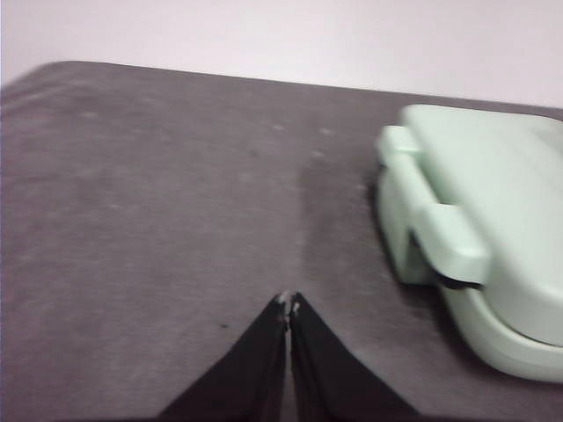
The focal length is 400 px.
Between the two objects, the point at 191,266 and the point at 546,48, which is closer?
the point at 191,266

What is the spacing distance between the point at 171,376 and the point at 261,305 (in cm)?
7.4

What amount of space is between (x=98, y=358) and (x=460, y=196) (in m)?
0.24

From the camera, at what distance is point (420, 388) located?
23.6cm

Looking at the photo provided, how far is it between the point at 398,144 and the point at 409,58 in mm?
415

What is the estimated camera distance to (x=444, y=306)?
292 mm

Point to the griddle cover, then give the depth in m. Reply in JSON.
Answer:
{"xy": [475, 211], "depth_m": 0.241}

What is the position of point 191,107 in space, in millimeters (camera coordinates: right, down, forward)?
(-134, -143, 552)

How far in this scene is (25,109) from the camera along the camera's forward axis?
0.49m

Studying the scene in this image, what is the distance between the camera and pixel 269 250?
32.4 cm

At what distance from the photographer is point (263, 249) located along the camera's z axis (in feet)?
1.06

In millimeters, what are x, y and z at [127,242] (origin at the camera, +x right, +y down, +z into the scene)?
(-126, 24, 313)

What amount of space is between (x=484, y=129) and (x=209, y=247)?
25.4 cm

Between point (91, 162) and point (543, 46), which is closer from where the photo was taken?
point (91, 162)

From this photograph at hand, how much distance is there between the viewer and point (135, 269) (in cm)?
29.0

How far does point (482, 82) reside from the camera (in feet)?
2.29

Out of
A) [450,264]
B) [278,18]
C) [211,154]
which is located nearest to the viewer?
[450,264]

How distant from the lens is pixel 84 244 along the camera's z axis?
0.31 metres
